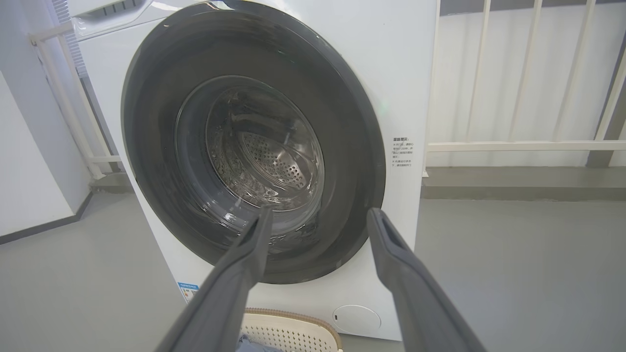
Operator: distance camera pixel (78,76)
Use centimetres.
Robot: 141.2
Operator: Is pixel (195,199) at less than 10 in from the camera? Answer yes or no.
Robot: no
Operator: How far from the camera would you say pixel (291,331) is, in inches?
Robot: 20.8
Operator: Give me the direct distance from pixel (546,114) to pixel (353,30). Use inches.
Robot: 50.1
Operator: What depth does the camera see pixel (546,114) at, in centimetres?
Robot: 106.0
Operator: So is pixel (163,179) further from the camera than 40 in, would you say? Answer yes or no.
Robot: no
